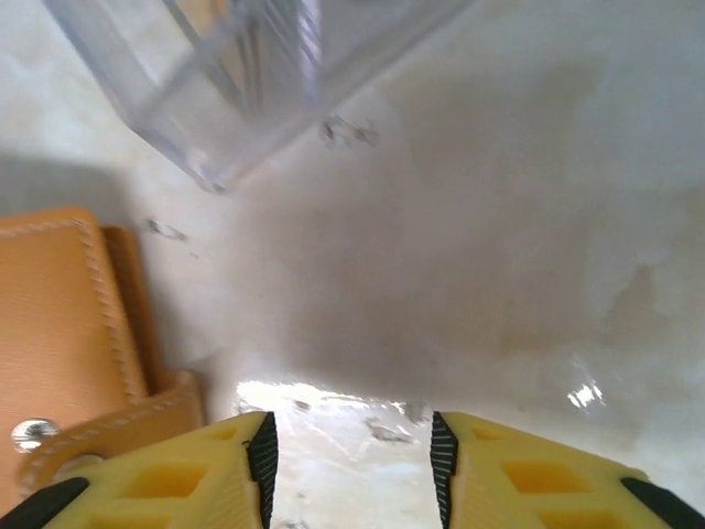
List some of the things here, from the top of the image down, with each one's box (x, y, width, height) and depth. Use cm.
1. clear plastic container: [46, 0, 423, 191], 10.1 cm
2. brown leather wallet: [0, 207, 204, 305], 10.5 cm

